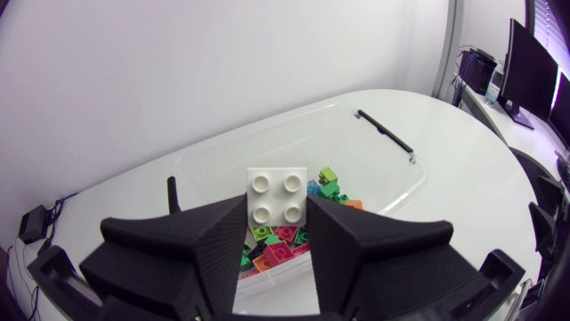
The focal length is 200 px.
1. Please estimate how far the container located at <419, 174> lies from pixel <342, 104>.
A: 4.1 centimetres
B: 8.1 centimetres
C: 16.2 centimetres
C
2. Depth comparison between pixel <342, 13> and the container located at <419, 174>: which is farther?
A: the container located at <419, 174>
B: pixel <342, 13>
B
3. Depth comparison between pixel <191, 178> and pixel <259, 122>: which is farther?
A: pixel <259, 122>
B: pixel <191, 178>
A
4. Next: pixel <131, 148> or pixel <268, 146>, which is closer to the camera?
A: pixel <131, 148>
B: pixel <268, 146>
B
